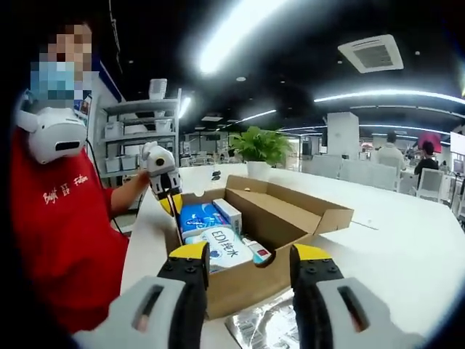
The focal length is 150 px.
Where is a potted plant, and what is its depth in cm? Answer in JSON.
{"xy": [260, 149], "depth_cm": 83.4}
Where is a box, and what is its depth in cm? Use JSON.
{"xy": [232, 287], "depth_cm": 13.0}
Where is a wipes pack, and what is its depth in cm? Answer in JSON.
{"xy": [218, 243], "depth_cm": 20.9}
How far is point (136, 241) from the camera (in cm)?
27.1
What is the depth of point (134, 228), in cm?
32.2
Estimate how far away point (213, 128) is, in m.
5.214
